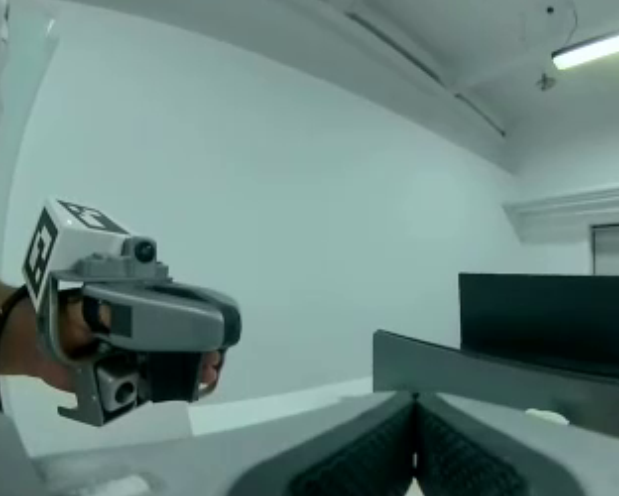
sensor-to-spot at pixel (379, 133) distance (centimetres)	223
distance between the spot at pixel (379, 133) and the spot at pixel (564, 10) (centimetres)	198
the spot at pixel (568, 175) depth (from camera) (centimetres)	245
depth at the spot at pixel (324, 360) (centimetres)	186
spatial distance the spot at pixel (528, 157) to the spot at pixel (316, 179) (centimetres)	287
